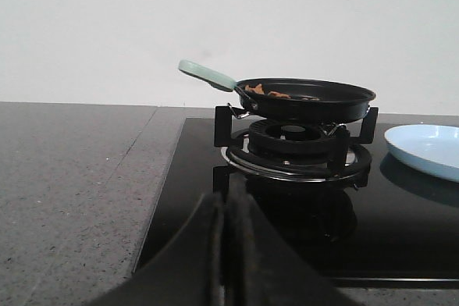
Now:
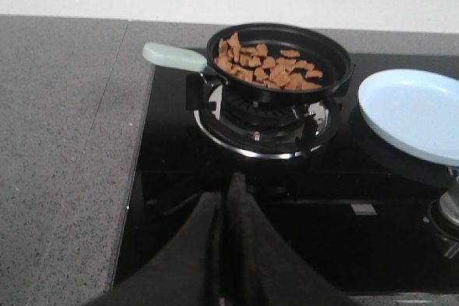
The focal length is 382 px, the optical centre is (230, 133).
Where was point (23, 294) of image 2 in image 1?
[32, 278]
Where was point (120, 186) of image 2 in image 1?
[146, 201]
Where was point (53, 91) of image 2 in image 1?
[84, 143]
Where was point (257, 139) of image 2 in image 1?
[286, 163]
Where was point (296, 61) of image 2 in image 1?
hidden
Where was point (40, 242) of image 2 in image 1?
[58, 238]
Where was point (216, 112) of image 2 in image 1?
[244, 149]
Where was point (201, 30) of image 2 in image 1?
hidden
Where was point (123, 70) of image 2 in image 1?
[152, 132]
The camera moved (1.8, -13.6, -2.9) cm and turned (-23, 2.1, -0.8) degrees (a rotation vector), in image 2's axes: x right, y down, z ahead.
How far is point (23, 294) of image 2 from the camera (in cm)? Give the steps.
Same point in image 1: (32, 278)
Lens distortion: small
Corrected for the turn = (32, 278) rotated by (23, -2.1, 0.8) degrees = (26, 117)
Parallax in y = 117 − 294 = -177 px
Pixels from centre = 117 − 133 = -16 px
Depth = (focal length × move down − pixels from centre × move ahead) ÷ parallax = (382 × (-13.6) − (-16) × (-2.9)) ÷ (-177) = (-5195.2 − 46.4) ÷ (-177) = -5241.6 ÷ (-177) = 29.6 cm
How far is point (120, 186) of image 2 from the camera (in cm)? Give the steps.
Same point in image 1: (146, 201)
Lens distortion: small
Corrected for the turn = (146, 201) rotated by (23, -2.1, 0.8) degrees = (130, 44)
Parallax in y = 44 − 186 = -142 px
Pixels from centre = 44 − 133 = -89 px
Depth = (focal length × move down − pixels from centre × move ahead) ÷ parallax = (382 × (-13.6) − (-89) × (-2.9)) ÷ (-142) = (-5195.2 − 258.1) ÷ (-142) = -5453.3 ÷ (-142) = 38.4 cm
